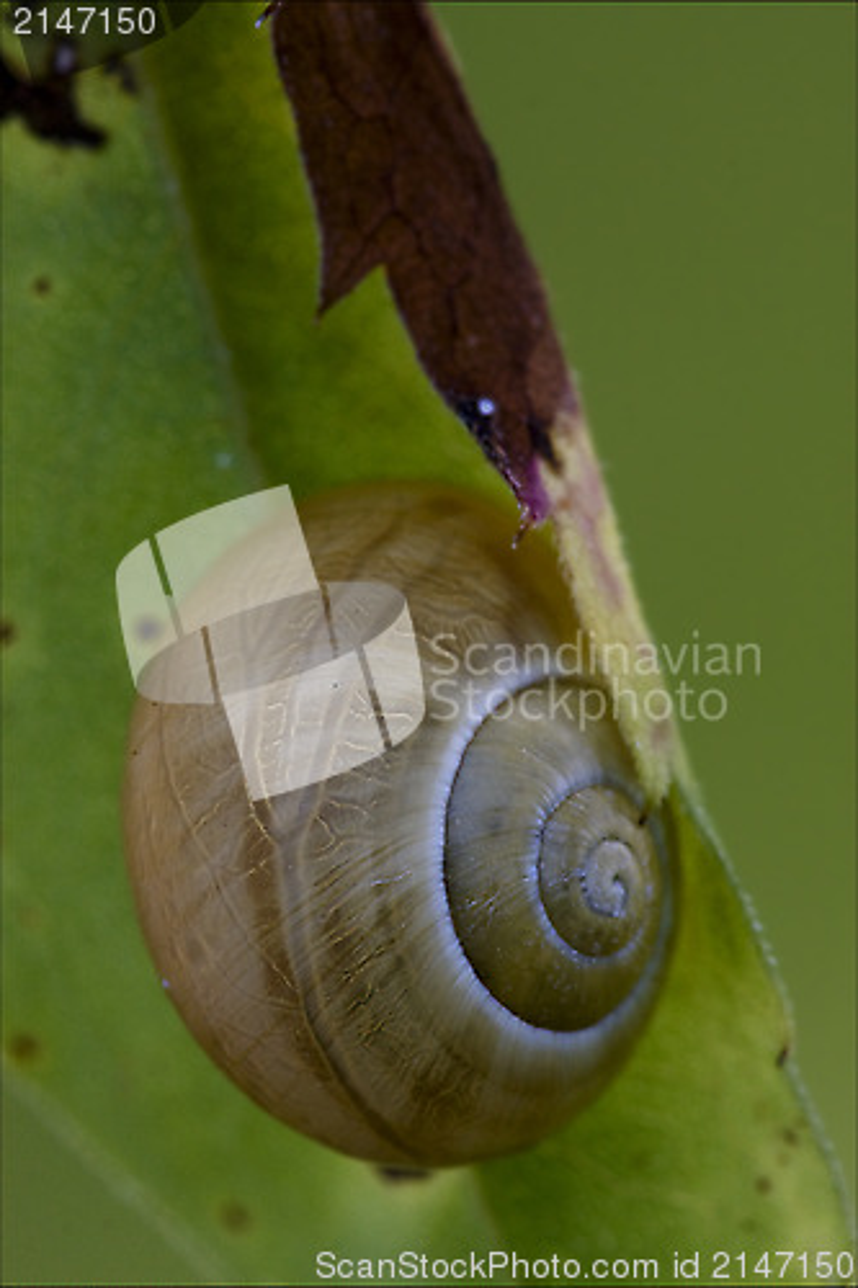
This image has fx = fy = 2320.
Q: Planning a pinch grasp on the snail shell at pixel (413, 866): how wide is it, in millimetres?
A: approximately 18 millimetres
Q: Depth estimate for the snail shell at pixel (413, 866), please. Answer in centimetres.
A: approximately 6.1 centimetres
